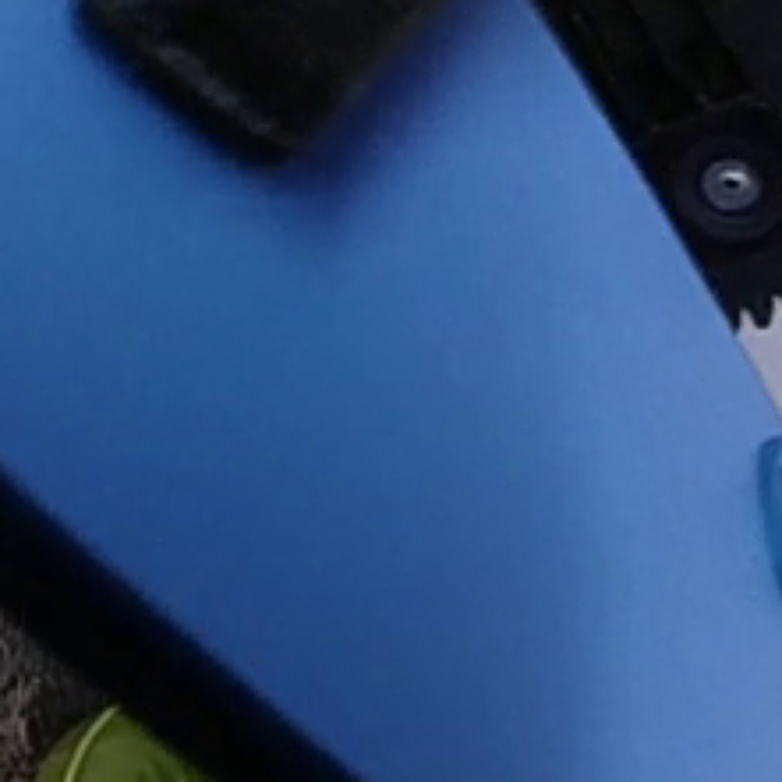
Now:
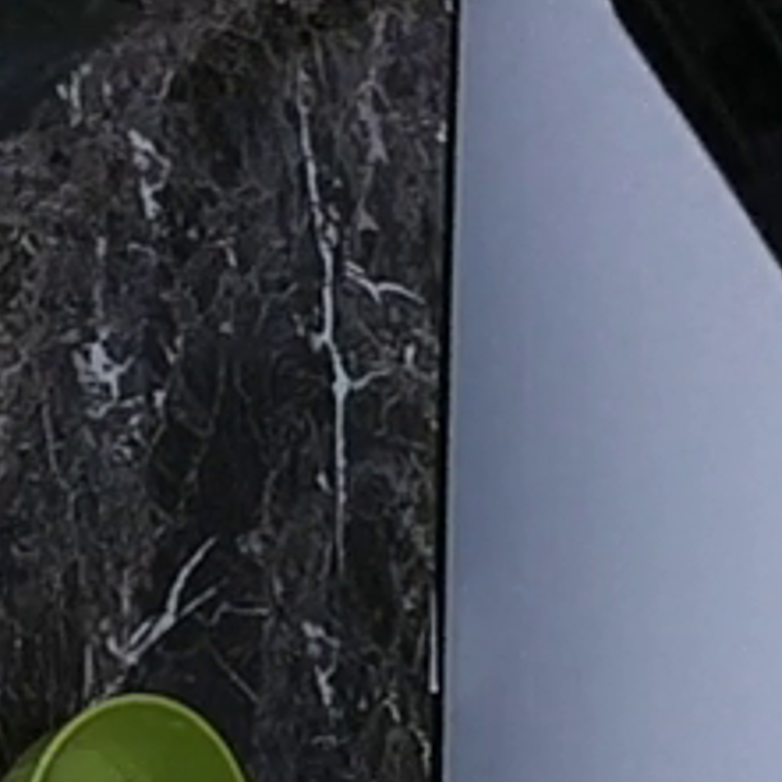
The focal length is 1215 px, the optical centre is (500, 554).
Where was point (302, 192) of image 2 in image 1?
hidden
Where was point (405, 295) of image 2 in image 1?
hidden
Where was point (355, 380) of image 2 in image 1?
hidden
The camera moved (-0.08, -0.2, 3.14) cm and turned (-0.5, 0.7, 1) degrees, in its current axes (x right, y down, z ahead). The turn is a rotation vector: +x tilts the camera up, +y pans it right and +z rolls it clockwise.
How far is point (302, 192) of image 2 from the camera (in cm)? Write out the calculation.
Same point in image 1: hidden, so can't triangulate
Depth ≈ 62.8 cm
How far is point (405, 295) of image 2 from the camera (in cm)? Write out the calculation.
Same point in image 1: hidden, so can't triangulate
Depth ≈ 69.7 cm
